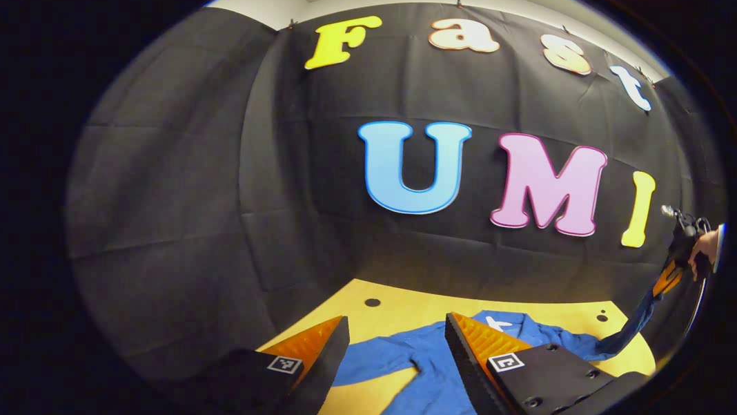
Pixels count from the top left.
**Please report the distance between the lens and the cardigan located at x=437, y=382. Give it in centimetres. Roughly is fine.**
27 centimetres

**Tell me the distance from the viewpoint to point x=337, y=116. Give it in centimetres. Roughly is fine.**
67 centimetres

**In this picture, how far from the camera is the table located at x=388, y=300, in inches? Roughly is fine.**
27 inches

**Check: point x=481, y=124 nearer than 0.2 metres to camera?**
no

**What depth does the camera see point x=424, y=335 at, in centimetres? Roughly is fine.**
45 centimetres

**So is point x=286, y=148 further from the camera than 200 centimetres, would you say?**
no

